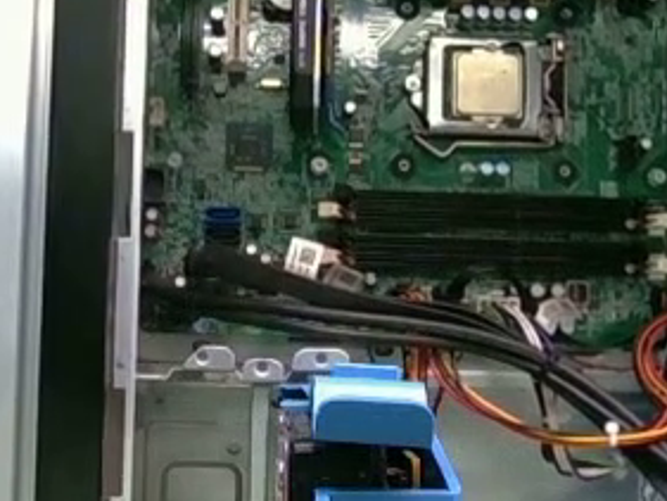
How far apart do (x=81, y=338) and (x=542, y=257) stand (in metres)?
0.24

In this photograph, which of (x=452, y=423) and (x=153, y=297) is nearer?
(x=153, y=297)

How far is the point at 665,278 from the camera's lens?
436mm

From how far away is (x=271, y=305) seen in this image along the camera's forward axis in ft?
1.18

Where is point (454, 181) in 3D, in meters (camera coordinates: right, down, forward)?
(0.055, -0.031, 0.439)

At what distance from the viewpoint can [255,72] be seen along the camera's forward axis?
0.44 metres

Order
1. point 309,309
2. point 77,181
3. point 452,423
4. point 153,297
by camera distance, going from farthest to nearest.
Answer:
1. point 452,423
2. point 153,297
3. point 309,309
4. point 77,181

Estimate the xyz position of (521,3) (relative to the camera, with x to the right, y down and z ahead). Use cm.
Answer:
(8.7, -11.4, 45.3)

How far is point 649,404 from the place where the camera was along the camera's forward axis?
42.3cm

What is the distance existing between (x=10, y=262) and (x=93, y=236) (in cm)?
18.7

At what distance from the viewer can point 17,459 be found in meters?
0.42

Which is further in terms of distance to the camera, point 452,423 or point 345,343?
point 452,423

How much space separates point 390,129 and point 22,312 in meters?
0.19

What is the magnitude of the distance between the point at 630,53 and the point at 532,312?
0.438 feet

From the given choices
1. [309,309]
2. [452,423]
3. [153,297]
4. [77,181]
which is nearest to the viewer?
[77,181]

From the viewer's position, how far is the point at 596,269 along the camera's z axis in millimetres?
433

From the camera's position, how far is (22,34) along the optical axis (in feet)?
1.49

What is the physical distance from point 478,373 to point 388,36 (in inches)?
6.39

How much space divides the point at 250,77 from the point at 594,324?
19.4 centimetres

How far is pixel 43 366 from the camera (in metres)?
0.26

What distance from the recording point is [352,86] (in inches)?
17.45

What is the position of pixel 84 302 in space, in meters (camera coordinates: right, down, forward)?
(-0.072, 0.015, 0.267)
